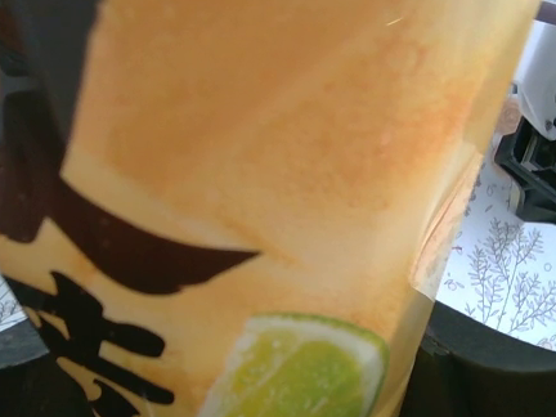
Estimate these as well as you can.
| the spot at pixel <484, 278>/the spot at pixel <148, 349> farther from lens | the spot at pixel <484, 278> |
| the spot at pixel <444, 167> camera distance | 5.7 cm |
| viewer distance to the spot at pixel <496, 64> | 5.3 cm |
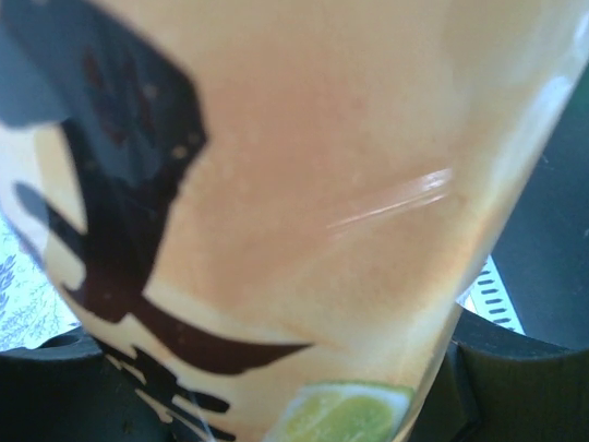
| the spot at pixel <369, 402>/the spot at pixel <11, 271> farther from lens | the spot at pixel <11, 271> |
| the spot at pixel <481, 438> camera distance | 6.4 cm |
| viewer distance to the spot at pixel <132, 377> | 7.2 cm |
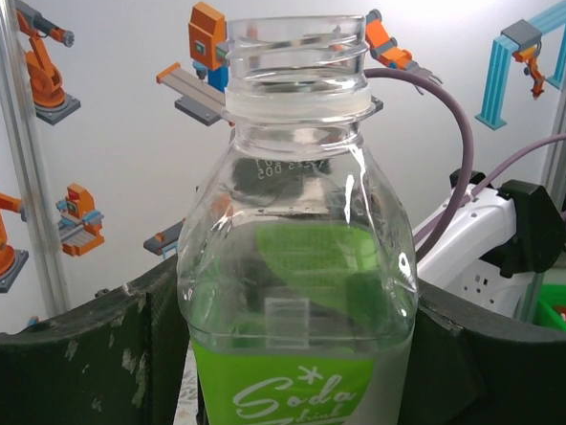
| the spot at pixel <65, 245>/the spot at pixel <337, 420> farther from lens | the spot at pixel <65, 245> |
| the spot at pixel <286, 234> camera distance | 8.6 cm |
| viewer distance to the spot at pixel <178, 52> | 68.2 cm |
